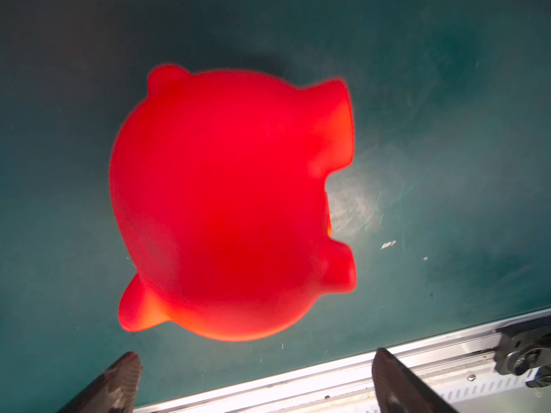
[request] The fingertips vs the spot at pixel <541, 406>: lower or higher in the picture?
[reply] Higher.
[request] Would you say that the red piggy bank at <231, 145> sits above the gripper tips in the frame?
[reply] Yes.
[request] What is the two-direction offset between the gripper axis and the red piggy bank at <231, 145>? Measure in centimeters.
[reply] 0.8 centimeters left, 7.2 centimeters up.
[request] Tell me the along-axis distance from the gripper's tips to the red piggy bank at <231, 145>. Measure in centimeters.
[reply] 1.6 centimeters forward.
